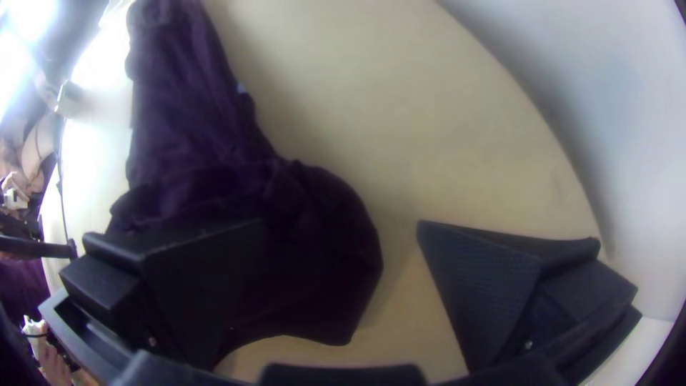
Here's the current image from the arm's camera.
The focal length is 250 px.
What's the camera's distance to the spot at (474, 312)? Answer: 0.061 m.
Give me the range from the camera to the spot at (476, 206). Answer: 0.193 m.
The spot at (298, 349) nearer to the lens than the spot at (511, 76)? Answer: Yes.
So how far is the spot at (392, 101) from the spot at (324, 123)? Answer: 0.066 m.
